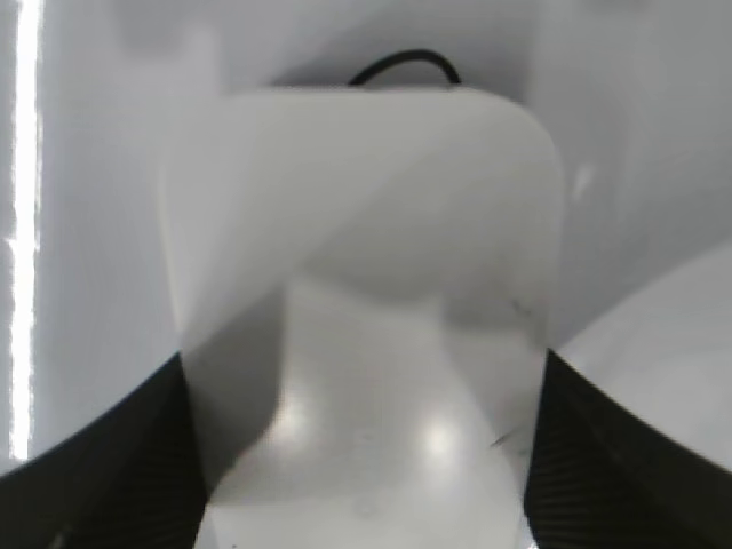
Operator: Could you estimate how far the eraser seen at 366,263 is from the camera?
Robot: roughly 91 millimeters
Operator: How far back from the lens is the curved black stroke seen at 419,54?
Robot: roughly 110 millimeters
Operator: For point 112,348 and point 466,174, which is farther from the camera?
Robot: point 112,348
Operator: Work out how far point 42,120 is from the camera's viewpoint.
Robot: roughly 122 millimeters
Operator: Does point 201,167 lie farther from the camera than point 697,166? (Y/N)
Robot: N
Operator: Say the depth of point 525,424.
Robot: roughly 102 millimeters
